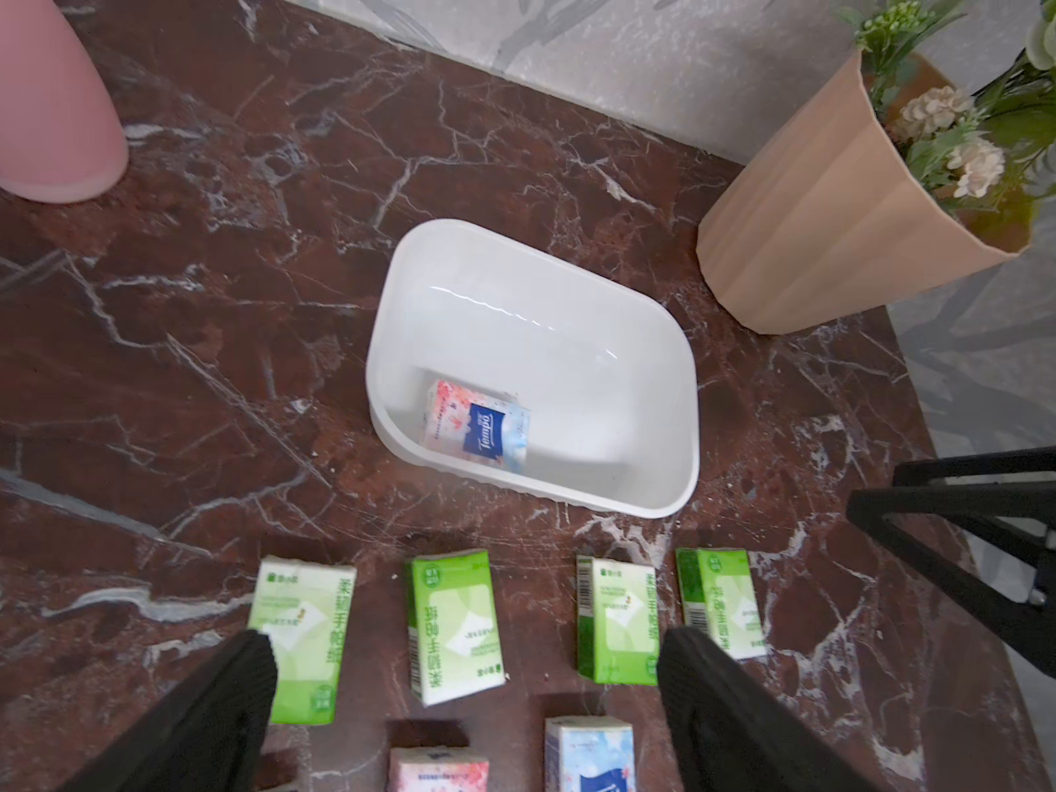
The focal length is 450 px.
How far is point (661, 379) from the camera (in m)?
0.371
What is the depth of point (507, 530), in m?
0.328
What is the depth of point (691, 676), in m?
0.082
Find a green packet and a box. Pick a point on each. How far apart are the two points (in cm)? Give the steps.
Green packet: at (301, 604), depth ≈ 24.4 cm
Box: at (457, 659), depth ≈ 26.4 cm
Gap in the image plane ≈ 9.3 cm
Depth gap = 26.4 − 24.4 = 2.0 cm
Total distance = √(gap in the image plane² + depth gap²) = √(9.3² + 2.0²) = 9.5 cm
